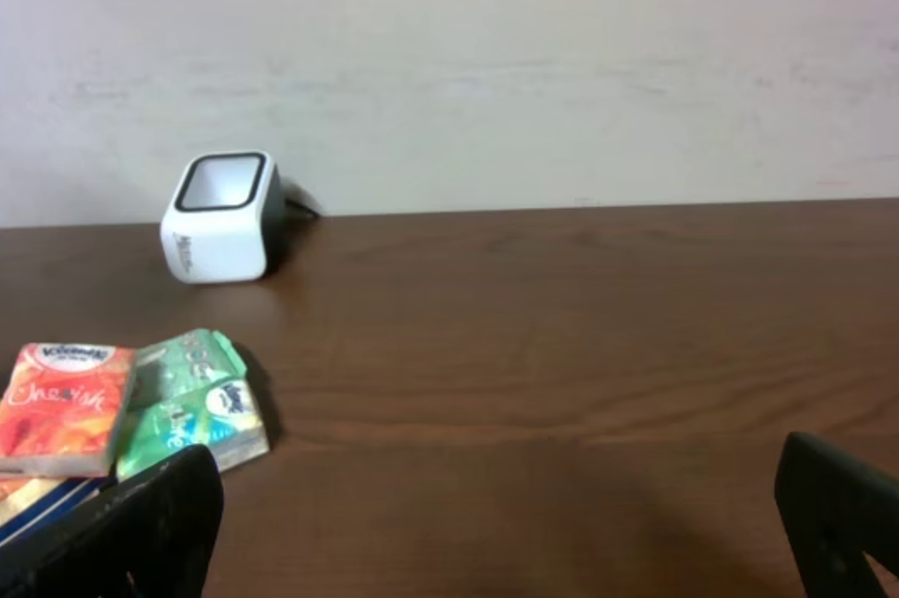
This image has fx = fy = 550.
Operator: Is the orange Kleenex pack on the gripper's right or left side?
Robot: left
Operator: If the gripper moves 0.2 metres in the direction it points, is it still short of the orange Kleenex pack, or not? (Y/N)
Robot: N
